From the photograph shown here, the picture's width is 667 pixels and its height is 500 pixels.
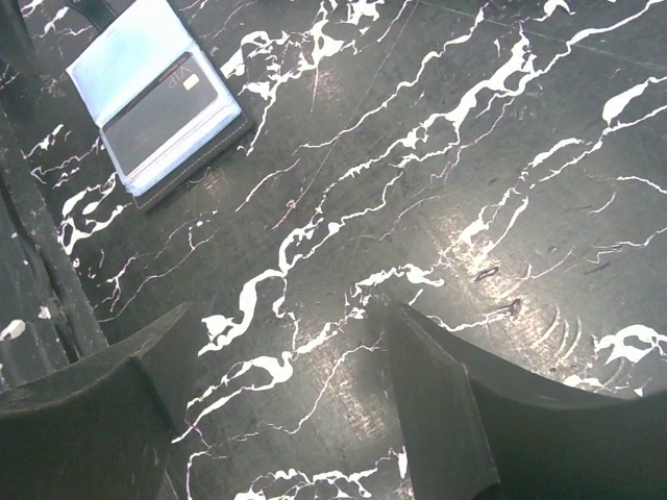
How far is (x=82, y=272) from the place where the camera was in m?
0.317

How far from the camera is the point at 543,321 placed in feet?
0.787

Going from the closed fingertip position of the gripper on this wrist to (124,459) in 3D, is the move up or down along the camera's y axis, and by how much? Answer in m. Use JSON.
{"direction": "down", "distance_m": 0.018}

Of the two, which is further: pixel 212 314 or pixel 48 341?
pixel 48 341

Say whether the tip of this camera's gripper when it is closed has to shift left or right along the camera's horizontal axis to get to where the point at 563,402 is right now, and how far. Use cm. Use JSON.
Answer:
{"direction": "right", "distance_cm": 4.8}

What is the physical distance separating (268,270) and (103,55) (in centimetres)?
21.9

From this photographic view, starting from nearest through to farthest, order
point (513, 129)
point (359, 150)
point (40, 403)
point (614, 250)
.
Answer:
point (40, 403) < point (614, 250) < point (513, 129) < point (359, 150)

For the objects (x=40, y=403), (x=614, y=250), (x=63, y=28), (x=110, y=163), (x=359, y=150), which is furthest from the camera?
(x=63, y=28)

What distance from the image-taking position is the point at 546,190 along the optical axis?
0.251m

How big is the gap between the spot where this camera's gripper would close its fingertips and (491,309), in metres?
0.139

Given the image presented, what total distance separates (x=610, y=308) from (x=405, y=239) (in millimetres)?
107

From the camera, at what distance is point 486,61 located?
27.1 centimetres

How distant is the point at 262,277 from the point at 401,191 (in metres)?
0.100

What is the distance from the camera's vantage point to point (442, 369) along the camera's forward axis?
9.2 centimetres

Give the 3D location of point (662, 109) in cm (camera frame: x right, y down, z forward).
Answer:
(16.8, -7.2, 24.4)

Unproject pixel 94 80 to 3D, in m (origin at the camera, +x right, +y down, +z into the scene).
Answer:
(-0.184, -0.130, 0.333)

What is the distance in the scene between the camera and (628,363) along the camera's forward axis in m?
0.228

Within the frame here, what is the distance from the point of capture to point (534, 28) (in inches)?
10.53

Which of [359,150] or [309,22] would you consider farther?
[309,22]

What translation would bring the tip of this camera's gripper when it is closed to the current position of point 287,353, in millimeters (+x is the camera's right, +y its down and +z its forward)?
(-14, 42, 121)

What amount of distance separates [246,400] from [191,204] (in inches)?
5.30

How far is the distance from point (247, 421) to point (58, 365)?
0.512 feet

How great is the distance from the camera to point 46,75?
36.1 cm

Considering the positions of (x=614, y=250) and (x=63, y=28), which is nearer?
(x=614, y=250)

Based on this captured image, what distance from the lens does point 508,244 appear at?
0.822 ft

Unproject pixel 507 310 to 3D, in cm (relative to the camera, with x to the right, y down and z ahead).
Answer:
(9.1, 3.2, 24.5)

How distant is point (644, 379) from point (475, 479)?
0.642ft
